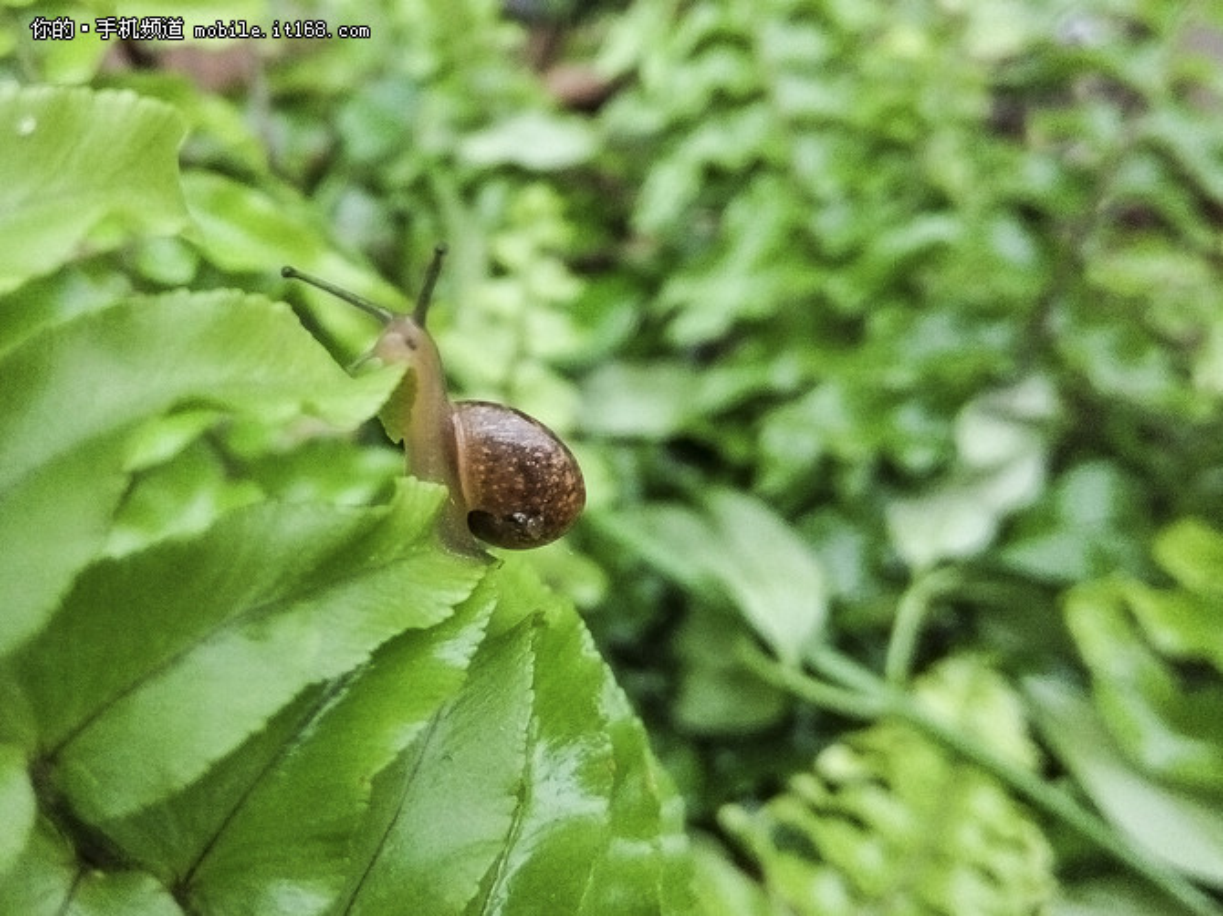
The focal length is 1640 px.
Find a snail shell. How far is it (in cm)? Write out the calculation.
Pixel: (515, 477)
Edges: (468, 402), (554, 539)
Apparent size = √((554 − 468)² + (539 − 402)²) = 162 px
Real size ≈ 1.2 cm
Distance = focal length × real size ÷ apparent size = 1640 × 1.2 ÷ 162 = 12.1 cm
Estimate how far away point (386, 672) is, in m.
0.100
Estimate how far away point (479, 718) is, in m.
0.103
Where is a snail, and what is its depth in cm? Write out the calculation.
Pixel: (471, 442)
Edges: (289, 267), (552, 541)
Apparent size = √((552 − 289)² + (541 − 267)²) = 380 px
Real size ≈ 2.7 cm
Distance = focal length × real size ÷ apparent size = 1640 × 2.7 ÷ 380 = 11.7 cm
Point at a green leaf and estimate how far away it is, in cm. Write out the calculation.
Pixel: (223, 637)
Edges: (41, 736), (439, 502)
Apparent size = √((439 − 41)² + (736 − 502)²) = 462 px
Real size ≈ 2.8 cm
Distance = focal length × real size ÷ apparent size = 1640 × 2.8 ÷ 462 = 9.9 cm
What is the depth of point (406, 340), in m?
0.126
